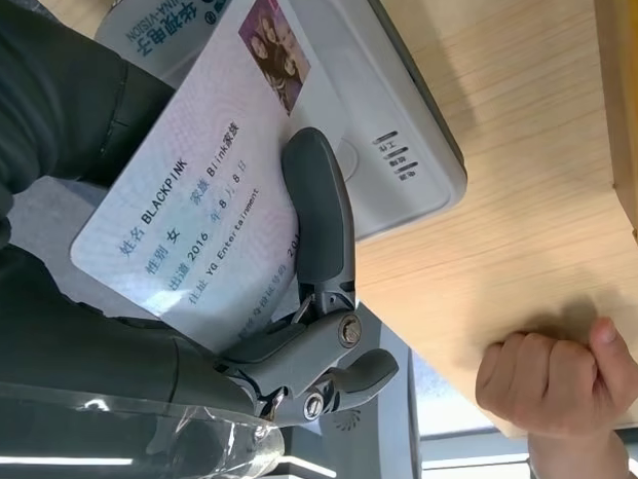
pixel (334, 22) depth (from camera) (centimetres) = 13.0
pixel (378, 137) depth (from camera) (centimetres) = 15.8
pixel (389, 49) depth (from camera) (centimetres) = 14.0
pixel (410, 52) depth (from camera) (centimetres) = 16.4
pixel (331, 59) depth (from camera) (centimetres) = 13.8
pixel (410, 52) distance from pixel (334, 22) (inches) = 1.8
